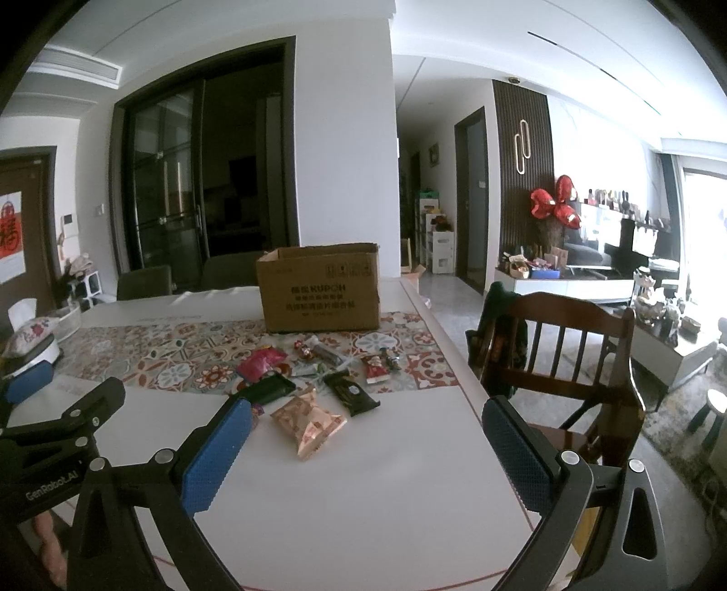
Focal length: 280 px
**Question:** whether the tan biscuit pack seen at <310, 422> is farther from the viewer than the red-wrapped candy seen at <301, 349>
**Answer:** No.

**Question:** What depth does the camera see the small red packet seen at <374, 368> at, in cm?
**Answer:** 39.7

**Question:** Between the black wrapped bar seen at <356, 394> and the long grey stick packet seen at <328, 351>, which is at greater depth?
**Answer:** long grey stick packet

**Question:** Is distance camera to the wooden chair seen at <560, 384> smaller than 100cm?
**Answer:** Yes.

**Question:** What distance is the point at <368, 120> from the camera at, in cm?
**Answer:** 135.2

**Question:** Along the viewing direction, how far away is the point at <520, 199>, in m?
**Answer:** 2.246

